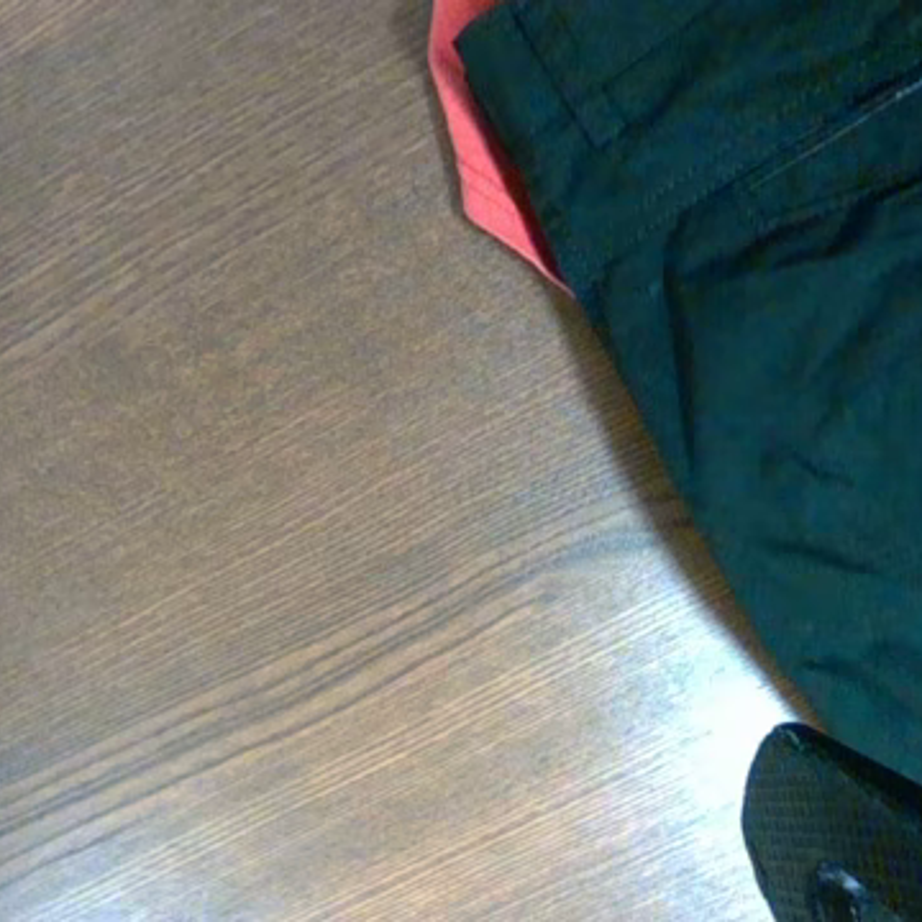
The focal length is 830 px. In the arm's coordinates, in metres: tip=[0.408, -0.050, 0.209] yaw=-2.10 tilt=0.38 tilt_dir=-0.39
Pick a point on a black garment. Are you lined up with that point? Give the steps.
Black garment: pixel (859, 190)
Spot straight below the gripper: (394, 518)
Error right in the picture: about 0.146 m
Error up in the picture: about 0.110 m
Picture right, in the arm's axes = (cos(yaw), sin(yaw)) = (cos(-2.10), sin(-2.10)) = (-0.505, -0.863)
Picture up, in the arm's axes = (-sin(yaw), cos(yaw)) = (0.863, -0.505)
Move = error right * picture right + error up * picture up = 0.146 * (-0.505, -0.863) + 0.110 * (0.863, -0.505) = (0.021, -0.182) m
Goal = tip + move = (0.408, -0.050) + (0.021, -0.182) = (0.429, -0.232) m
Length of the move = sqrt(0.021^2 + (-0.182)^2) = 0.183 m
Lined up (within 0.02 m)? 0.183 >= 0.02, so no
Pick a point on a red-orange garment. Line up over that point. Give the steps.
Red-orange garment: pixel (495, 193)
Spot straight below the gripper: (394, 518)
Error right in the picture: about 0.036 m
Error up in the picture: about 0.117 m
Picture right, in the arm's axes = (cos(yaw), sin(yaw)) = (cos(-2.10), sin(-2.10)) = (-0.505, -0.863)
Picture up, in the arm's axes = (-sin(yaw), cos(yaw)) = (0.863, -0.505)
Move = error right * picture right + error up * picture up = 0.036 * (-0.505, -0.863) + 0.117 * (0.863, -0.505) = (0.083, -0.090) m
Goal = tip + move = (0.408, -0.050) + (0.083, -0.090) = (0.491, -0.140) m
Length of the move = sqrt(0.083^2 + (-0.090)^2) = 0.122 m
Already lined up (within 0.02 m)? 0.122 >= 0.02, so no
